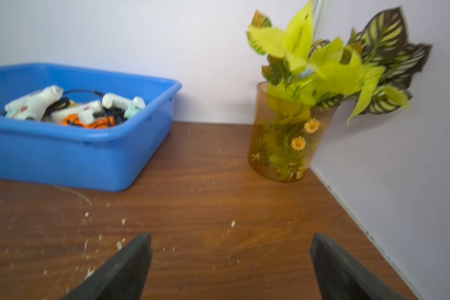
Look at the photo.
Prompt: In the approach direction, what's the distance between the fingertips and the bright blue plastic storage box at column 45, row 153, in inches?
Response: roughly 6.1 in

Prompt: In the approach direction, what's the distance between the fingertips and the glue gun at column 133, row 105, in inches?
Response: roughly 13.4 in

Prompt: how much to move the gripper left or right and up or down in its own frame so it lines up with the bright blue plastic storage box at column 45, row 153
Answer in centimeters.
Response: 26.5 cm to the left; 3.2 cm down

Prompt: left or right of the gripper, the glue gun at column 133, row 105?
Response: left

